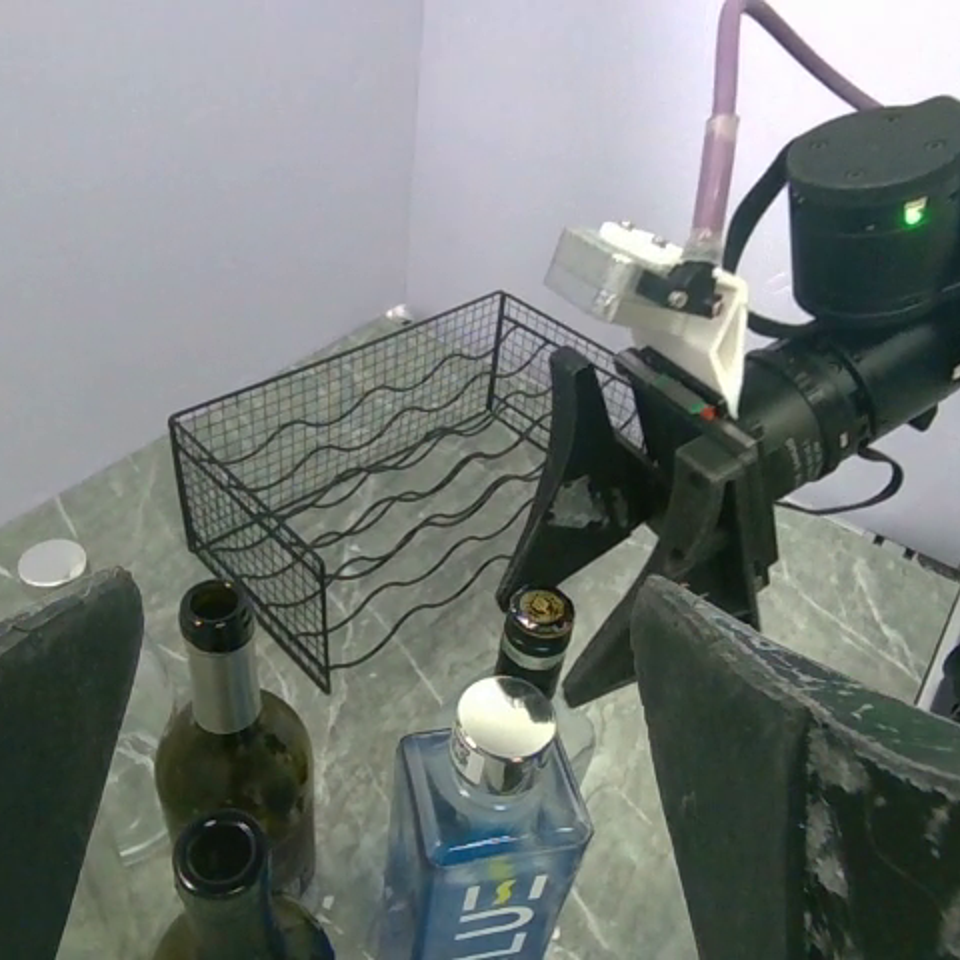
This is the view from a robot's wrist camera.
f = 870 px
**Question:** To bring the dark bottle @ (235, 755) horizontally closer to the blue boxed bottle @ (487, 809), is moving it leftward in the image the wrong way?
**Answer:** yes

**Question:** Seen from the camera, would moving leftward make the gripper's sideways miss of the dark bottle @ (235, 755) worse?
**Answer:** no

